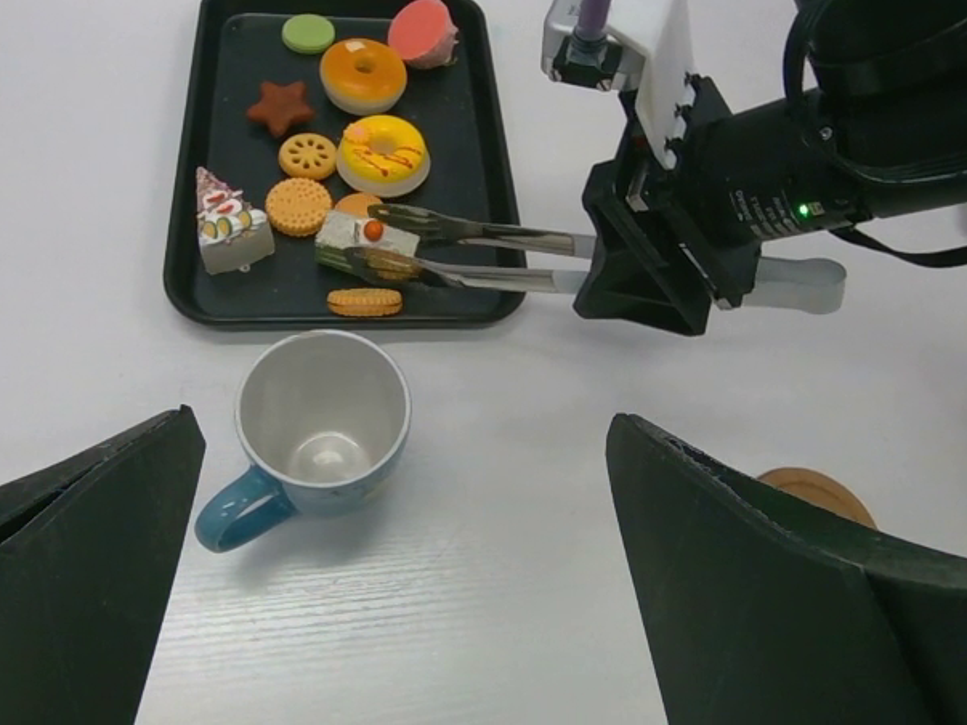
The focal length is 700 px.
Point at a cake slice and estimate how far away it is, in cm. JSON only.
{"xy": [236, 244], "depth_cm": 45.2}
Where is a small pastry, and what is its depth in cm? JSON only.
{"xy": [364, 74], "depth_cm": 54.0}
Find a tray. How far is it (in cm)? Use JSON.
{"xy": [270, 299], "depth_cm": 46.8}
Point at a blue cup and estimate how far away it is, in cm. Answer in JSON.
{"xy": [321, 405], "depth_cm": 38.9}
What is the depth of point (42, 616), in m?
0.088
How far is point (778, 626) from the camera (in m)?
0.078
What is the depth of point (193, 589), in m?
0.378
